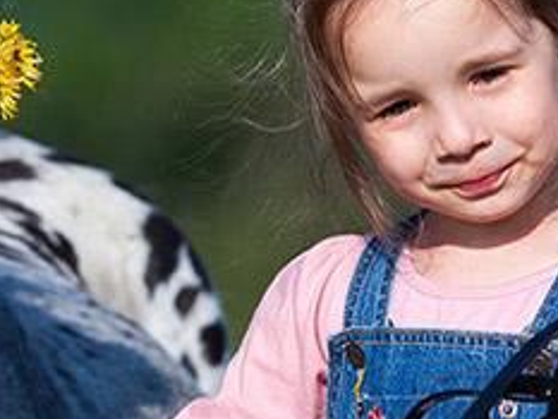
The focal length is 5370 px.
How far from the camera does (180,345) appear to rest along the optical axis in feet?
45.4

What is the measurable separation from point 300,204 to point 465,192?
947mm

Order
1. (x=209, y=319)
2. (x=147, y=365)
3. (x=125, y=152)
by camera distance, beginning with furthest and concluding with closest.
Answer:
(x=125, y=152) > (x=209, y=319) > (x=147, y=365)

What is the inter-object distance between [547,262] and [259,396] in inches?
27.2

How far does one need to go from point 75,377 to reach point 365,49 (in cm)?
306

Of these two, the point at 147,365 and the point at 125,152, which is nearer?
the point at 147,365

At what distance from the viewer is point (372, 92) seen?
25.2 ft

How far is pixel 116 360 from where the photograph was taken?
11452 mm

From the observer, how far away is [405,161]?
7.64 metres

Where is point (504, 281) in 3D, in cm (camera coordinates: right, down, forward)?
(33, 10, 779)

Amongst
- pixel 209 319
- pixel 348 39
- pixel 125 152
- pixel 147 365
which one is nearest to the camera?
pixel 348 39

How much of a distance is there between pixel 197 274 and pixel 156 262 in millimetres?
192

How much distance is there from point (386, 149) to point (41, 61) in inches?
33.5

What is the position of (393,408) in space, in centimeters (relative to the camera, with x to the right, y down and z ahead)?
(16, 28, 771)

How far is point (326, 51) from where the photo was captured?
25.9 ft

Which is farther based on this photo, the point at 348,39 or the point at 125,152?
the point at 125,152

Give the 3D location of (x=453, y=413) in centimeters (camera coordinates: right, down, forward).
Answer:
(25, 29, 760)

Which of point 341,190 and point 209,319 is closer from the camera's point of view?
point 341,190

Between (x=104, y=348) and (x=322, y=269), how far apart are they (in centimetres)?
322

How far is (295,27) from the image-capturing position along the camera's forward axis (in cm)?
797

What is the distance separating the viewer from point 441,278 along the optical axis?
7.91 metres

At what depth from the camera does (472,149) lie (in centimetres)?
754

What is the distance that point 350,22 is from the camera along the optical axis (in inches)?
305
